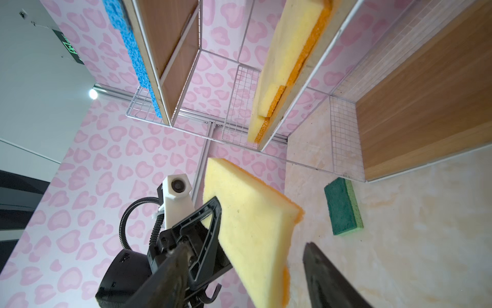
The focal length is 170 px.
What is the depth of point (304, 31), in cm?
14.1
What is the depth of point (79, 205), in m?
0.675
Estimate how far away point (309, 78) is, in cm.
17.1
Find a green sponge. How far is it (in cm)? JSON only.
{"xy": [346, 218], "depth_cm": 37.1}
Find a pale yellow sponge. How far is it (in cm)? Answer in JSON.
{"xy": [260, 216], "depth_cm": 11.6}
